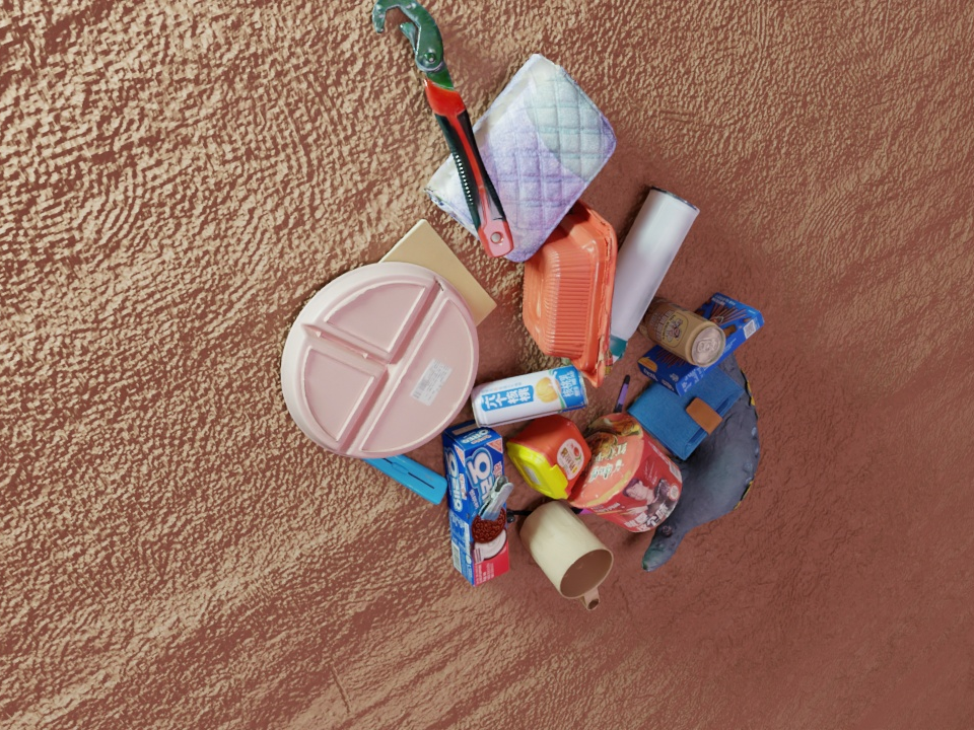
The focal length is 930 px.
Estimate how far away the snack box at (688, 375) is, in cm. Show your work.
Edge pixels: (655, 382), (746, 304)
Physical size ≈ 16.0 cm
Size in the image = √((746 - 655)² + (382 - 304)²) = 120 px
Distance = focal length · physical size / size in the image = 930 · 16.0 / 120 = 124.0 cm
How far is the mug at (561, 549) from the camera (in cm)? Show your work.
Edge pixels: (522, 521), (599, 603)
Physical size ≈ 14.9 cm
Size in the image = √((599 - 522)² + (603 - 521)²) = 112 px
Distance = focal length · physical size / size in the image = 930 · 14.9 / 112 = 123.7 cm
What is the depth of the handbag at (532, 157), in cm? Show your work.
Edge pixels: (582, 89), (467, 229)
Physical size ≈ 19.5 cm
Size in the image = √((582 - 467)² + (229 - 89)²) = 181 px
Distance = focal length · physical size / size in the image = 930 · 19.5 / 181 = 100.2 cm
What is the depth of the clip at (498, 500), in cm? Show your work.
Edge pixels: (505, 477), (483, 519)
Physical size ≈ 5.7 cm
Size in the image = √((505 - 483)² + (519 - 477)²) = 47 px
Distance = focal length · physical size / size in the image = 930 · 5.7 / 47 = 112.8 cm
